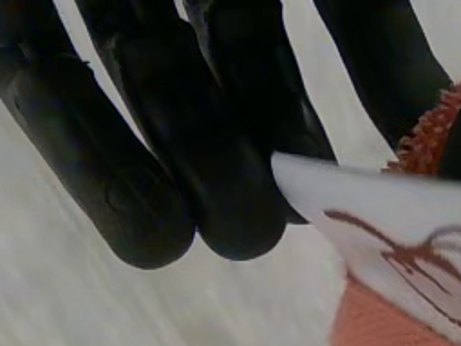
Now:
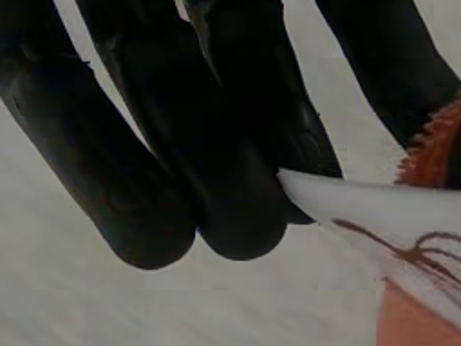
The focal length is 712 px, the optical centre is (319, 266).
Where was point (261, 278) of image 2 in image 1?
out of view
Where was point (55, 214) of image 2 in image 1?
out of view
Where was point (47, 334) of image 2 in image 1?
out of view
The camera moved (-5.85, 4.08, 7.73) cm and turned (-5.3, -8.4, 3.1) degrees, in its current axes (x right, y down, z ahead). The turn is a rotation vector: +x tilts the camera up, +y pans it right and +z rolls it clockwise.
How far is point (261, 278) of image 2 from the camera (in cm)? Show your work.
Match in image 1: out of view, so can't triangulate
Depth ≈ 61.2 cm
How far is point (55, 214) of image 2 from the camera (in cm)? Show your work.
Match in image 1: out of view, so can't triangulate
Depth ≈ 54.1 cm
